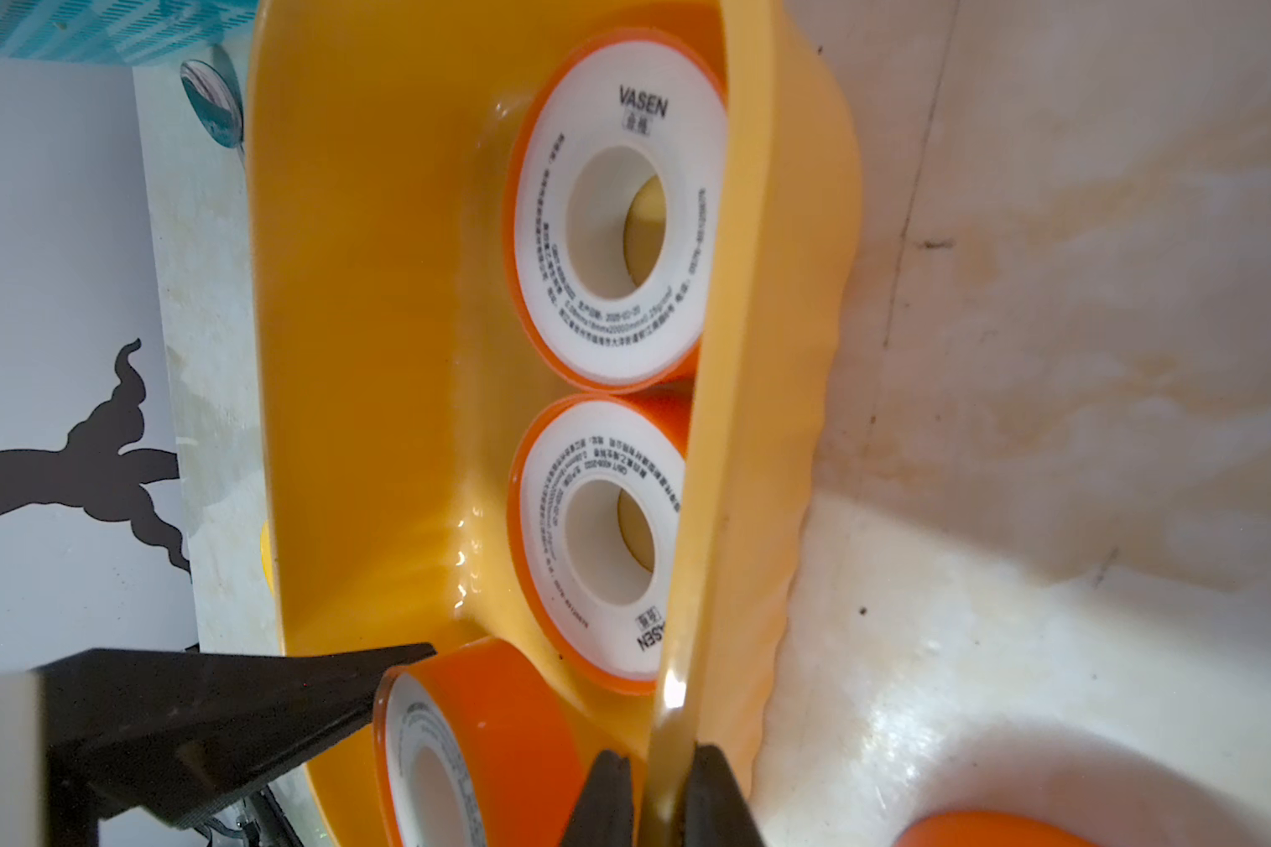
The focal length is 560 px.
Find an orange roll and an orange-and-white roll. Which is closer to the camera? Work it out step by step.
Orange roll: pixel (483, 757), depth ≈ 12.2 cm
Orange-and-white roll: pixel (595, 481), depth ≈ 14.9 cm
Compare the depths: 12.2 < 14.9
Answer: orange roll
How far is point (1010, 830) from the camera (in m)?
0.112
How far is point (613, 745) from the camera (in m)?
0.180
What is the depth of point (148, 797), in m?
0.138
